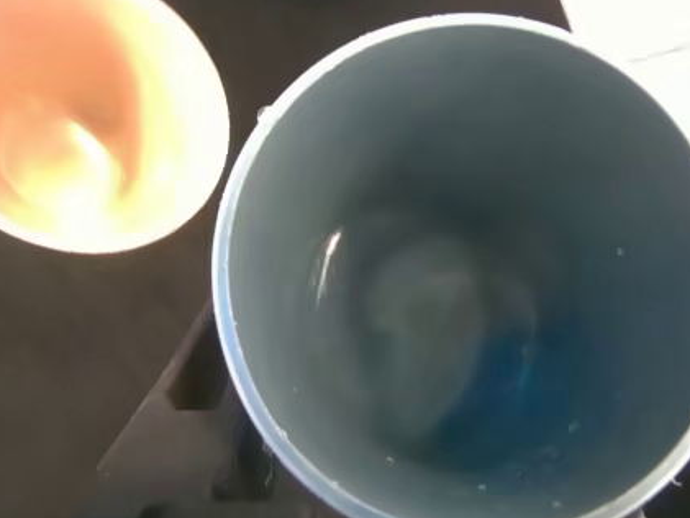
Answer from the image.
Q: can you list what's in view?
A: there's a big blue-grey cup, a brightly lit orange and cream cup-like container, a dark gripper-like part and something white in the top right corner.
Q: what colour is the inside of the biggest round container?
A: it's a greyish blue-teal, with a deeper blue patch near the bottom.
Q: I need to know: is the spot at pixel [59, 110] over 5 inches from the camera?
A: yes
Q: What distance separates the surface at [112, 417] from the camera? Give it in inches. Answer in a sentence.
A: From the viewpoint of this photo, the surface at [112, 417] is 10.3 inches away.
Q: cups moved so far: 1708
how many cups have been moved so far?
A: 1708 cups
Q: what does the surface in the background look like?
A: it's a plain, dark brownish-grey surface.
